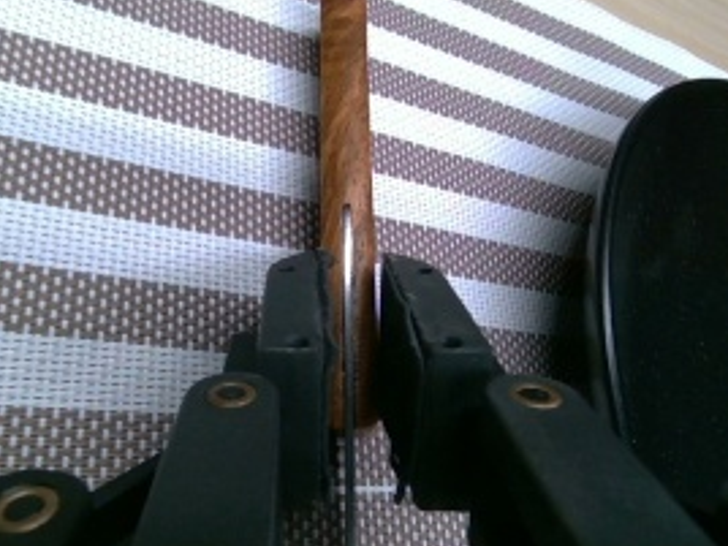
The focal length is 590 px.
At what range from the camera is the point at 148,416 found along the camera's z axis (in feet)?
0.300

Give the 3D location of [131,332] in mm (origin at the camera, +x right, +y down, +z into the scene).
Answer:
(-39, 10, 95)

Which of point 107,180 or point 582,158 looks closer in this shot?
point 107,180

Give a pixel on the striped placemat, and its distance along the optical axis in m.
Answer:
[63,224], 0.094 m

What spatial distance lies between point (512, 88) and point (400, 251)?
0.075 meters

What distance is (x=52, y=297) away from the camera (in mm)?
90

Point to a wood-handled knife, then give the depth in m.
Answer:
(346, 126), 0.107 m

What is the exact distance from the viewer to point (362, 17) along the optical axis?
12.4 centimetres

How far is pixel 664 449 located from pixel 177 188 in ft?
0.404

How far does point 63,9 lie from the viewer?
0.108 metres

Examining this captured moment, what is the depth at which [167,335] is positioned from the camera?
9.8cm

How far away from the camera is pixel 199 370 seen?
0.324ft

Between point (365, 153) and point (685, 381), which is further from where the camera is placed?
point (685, 381)

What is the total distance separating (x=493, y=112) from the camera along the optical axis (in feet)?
0.551

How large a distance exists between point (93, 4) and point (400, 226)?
7.9cm

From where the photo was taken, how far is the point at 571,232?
0.167m

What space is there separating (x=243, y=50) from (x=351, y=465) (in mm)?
92

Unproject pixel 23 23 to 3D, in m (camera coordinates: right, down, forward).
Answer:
(-0.063, -0.046, 0.103)

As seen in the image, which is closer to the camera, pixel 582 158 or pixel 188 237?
pixel 188 237
